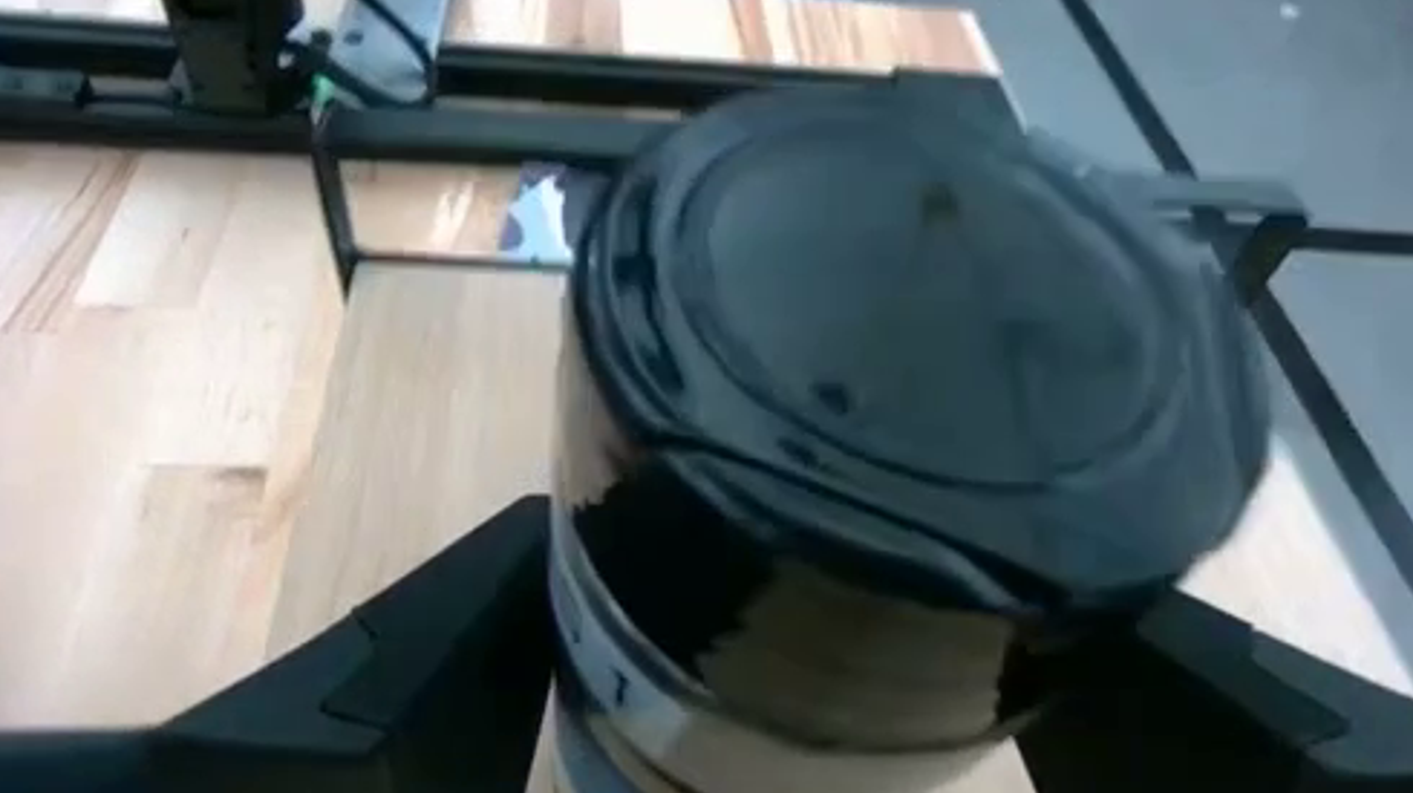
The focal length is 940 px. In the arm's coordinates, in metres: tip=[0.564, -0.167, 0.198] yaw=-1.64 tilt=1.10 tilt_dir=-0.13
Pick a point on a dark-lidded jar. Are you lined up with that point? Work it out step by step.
Dark-lidded jar: at (915, 431)
Going straight down, the gripper lands at: (777, 544)
Error right in the picture ~ -0.001 m
Error up in the picture ~ -0.024 m, after correcting for the viewing angle (in raw pixels, the point is above the landing spot)
Picture right, in the arm's axes = (cos(yaw), sin(yaw)) = (cos(-1.64), sin(-1.64)) = (-0.069, -0.998)
Picture up, in the arm's axes = (-sin(yaw), cos(yaw)) = (0.998, -0.069)
Move = error right * picture right + error up * picture up = -0.001 * (-0.069, -0.998) + (-0.024) * (0.998, -0.069) = (-0.024, 0.003) m
Target = tip + move = (0.564, -0.167) + (-0.024, 0.003) = (0.540, -0.164) m
Length of the move = sqrt((-0.024)**2 + 0.003**2) = 0.024 m
Lined up (within 0.02 m)? 0.024 >= 0.02, so no
